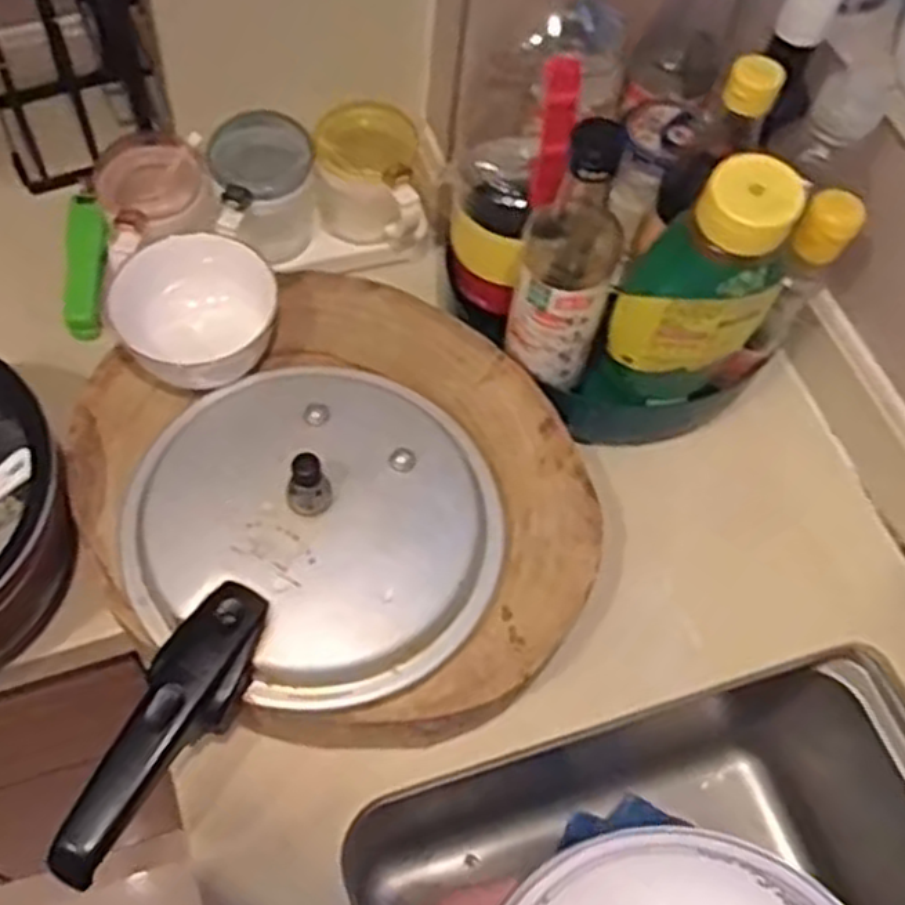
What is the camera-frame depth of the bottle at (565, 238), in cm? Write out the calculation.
Edges: (616, 119), (530, 374)
True size across the line of sight ≈ 17.6 cm
Size in pixels = sqrt((616 - 530)^2 + (374 - 119)^2) = 269 px
Focal length ≈ 970 px
Distance from the camera = focal length * true size / size in pixels = 970 * 17.6 / 269 = 63.5 cm
